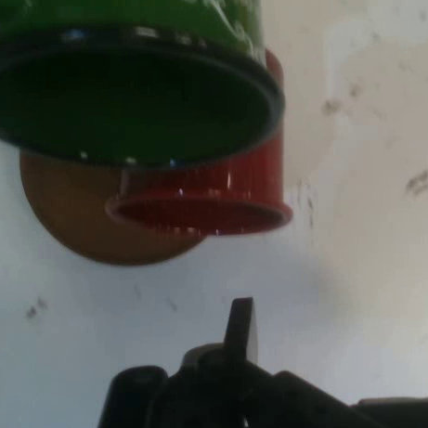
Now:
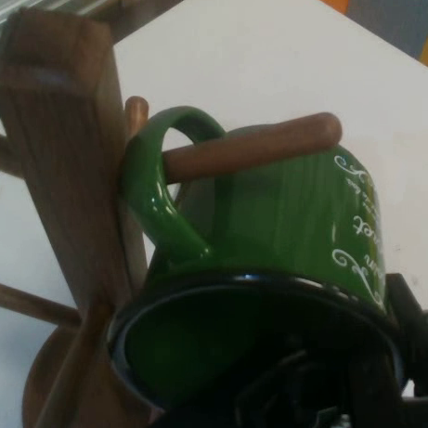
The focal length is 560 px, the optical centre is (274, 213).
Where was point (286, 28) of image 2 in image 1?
out of view
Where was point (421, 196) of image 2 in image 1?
out of view
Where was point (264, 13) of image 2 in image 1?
out of view
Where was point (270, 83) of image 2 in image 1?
out of view
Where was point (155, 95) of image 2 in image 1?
out of view
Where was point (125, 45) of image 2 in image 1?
out of view
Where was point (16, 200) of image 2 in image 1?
out of view
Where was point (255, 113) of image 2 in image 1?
out of view
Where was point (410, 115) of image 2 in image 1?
out of view
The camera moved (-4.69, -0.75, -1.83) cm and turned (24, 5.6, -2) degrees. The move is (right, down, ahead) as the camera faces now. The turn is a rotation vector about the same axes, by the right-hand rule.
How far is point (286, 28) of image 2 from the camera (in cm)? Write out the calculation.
Same point in image 1: out of view, so can't triangulate
Estimated depth ≈ 59.4 cm
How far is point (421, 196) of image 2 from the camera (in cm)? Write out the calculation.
Same point in image 1: out of view, so can't triangulate
Estimated depth ≈ 50.3 cm
